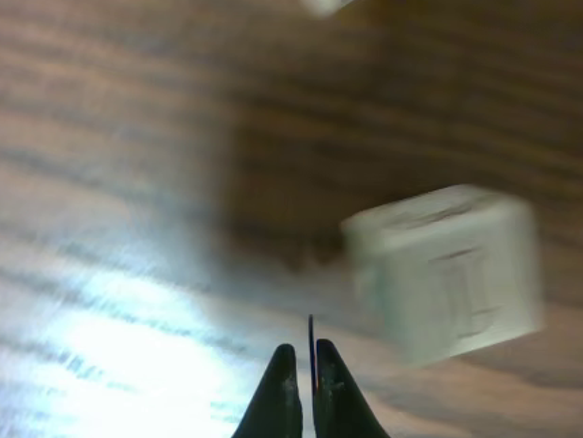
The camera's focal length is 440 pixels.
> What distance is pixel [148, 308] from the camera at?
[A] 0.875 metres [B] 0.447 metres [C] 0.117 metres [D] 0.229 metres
C
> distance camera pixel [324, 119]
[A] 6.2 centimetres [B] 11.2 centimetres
B
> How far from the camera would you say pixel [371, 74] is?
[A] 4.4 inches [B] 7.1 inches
A
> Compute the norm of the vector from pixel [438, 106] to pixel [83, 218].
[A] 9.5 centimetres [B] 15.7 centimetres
A
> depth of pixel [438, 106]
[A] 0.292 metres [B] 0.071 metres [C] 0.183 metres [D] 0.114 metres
D
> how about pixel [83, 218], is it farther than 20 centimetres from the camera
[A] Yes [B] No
B
